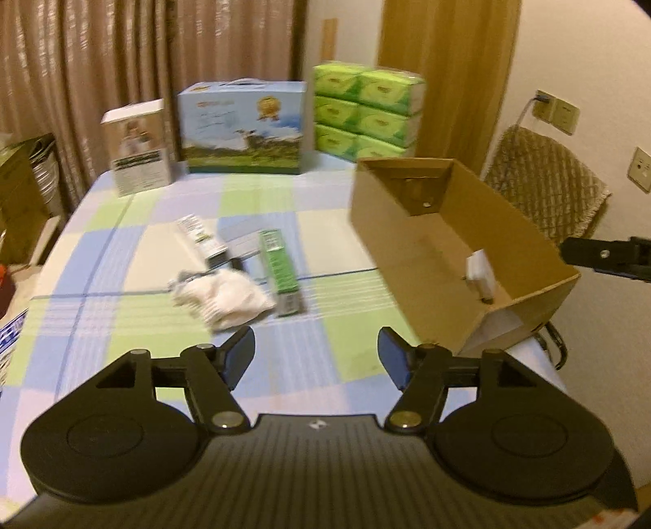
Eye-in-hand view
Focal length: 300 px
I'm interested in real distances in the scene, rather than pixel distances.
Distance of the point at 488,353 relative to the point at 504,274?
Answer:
17.7 inches
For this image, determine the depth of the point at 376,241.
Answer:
18.0 inches
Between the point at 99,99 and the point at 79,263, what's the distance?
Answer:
49.2 inches
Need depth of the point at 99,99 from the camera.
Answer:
42.7 inches
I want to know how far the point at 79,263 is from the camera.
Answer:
16.5 inches
